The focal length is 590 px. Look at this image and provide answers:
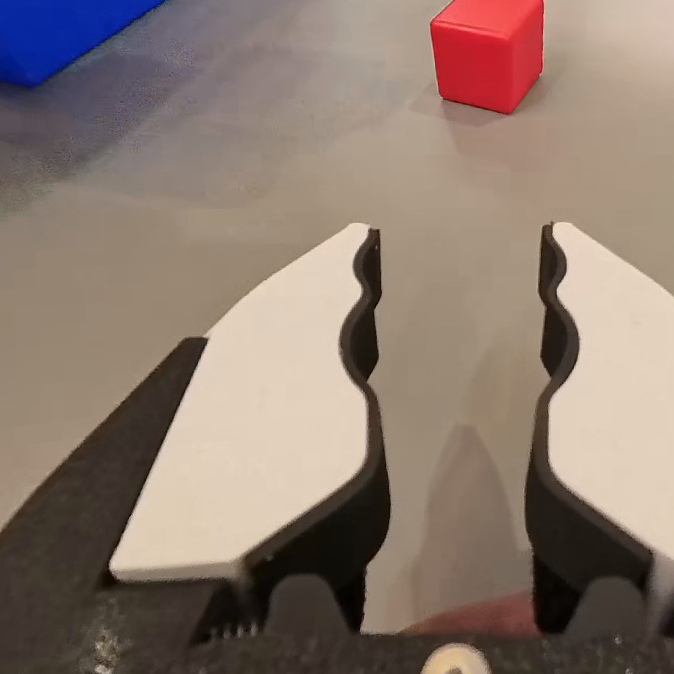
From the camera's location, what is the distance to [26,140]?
13.58 inches

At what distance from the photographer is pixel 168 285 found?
257 millimetres

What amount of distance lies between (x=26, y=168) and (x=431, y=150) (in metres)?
0.20

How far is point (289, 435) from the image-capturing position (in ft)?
0.27

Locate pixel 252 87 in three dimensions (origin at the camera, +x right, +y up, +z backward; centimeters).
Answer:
(-4.2, 14.0, -33.1)

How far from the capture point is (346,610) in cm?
16.9

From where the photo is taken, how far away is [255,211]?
10.66 inches

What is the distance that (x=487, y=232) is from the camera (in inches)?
9.09

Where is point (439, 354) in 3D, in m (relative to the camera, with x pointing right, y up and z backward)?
(0.038, -0.005, -0.206)

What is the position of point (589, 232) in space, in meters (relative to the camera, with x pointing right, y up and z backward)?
(0.102, 0.042, -0.218)

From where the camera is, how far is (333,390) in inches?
3.40

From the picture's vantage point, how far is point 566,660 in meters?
0.05

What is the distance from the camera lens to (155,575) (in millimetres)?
69
